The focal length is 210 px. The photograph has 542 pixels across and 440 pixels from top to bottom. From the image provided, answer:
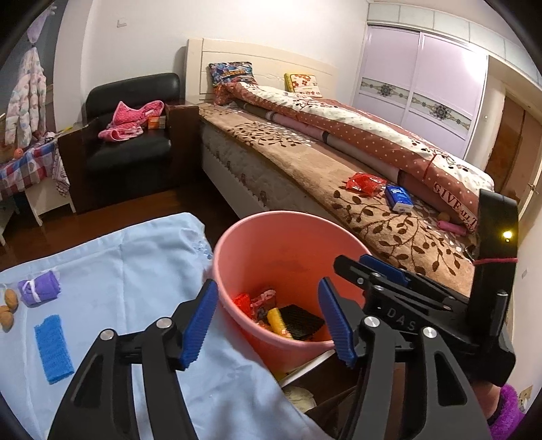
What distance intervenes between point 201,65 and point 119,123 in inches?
32.71

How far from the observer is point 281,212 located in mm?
336

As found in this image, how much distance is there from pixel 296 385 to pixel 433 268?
523 mm

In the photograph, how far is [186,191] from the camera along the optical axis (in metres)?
1.274

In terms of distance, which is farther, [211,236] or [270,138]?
[211,236]

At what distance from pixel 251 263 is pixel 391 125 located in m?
1.788

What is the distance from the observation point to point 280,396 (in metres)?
0.155

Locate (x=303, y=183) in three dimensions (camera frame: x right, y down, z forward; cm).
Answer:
(8.9, -12.2, 54.0)

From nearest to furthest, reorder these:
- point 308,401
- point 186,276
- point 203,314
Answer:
point 203,314, point 186,276, point 308,401

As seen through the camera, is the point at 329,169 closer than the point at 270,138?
Yes

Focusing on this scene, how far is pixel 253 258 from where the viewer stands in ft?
1.156

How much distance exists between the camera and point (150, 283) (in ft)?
0.784

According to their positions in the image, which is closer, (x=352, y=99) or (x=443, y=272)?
(x=443, y=272)

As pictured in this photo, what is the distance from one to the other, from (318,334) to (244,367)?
0.773ft

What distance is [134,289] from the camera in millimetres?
225

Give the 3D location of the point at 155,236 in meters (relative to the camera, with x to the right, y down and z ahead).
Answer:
(-0.173, 0.010, 0.284)

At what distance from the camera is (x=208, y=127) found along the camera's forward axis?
1.048 metres

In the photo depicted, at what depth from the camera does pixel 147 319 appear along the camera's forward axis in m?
0.200

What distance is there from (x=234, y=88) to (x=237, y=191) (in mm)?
868

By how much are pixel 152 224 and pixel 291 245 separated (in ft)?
0.789

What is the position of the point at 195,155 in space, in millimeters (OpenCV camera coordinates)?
(-472, -471, 1213)

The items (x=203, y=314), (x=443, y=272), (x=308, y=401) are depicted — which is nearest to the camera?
(x=203, y=314)

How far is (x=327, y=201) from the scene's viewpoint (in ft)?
1.586
